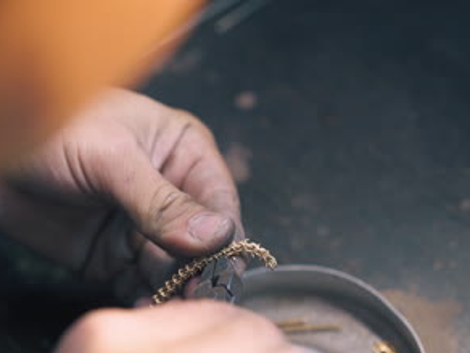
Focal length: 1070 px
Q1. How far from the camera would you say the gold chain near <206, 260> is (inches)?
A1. About 16.0in

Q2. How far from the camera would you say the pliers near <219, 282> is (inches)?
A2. About 15.4in

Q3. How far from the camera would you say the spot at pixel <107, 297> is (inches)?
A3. About 19.0in

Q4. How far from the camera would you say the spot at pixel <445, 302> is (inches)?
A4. About 17.8in

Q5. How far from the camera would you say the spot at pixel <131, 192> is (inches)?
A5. About 17.1in

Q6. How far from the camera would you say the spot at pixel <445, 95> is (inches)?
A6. About 20.6in

